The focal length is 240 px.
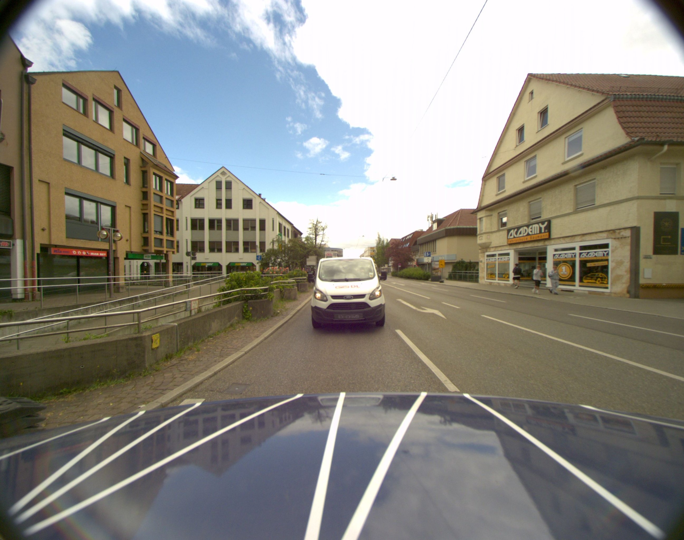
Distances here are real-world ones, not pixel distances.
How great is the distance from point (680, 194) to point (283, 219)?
39281mm

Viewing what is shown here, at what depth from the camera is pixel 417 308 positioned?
996 cm

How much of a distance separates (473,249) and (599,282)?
2561 cm

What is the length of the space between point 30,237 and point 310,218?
1931 inches

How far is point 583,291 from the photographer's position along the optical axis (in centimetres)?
1355

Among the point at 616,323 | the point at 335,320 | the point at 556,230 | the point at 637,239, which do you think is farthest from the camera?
the point at 556,230

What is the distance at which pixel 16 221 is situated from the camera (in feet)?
37.3

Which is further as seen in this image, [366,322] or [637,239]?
[637,239]

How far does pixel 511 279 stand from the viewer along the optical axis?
19370 mm

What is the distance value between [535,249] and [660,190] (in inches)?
249

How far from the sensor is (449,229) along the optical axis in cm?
3769

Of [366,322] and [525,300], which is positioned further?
[525,300]

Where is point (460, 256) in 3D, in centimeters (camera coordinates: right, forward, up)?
(1822, 3722, 247)

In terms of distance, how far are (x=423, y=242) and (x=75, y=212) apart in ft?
156

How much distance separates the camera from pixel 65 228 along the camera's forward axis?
43.8 ft

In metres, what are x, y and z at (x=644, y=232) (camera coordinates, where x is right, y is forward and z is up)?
(13.97, 11.13, 1.87)

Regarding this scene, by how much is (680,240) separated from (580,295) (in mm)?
4322

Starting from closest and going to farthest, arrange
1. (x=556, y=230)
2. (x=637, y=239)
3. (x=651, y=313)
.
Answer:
(x=651, y=313), (x=637, y=239), (x=556, y=230)

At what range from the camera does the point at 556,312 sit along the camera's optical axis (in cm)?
900

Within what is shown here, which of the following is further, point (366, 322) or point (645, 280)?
point (645, 280)

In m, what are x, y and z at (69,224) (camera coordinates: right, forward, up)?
(-15.63, 13.68, 2.76)

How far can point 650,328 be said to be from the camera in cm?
660

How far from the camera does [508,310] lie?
367 inches
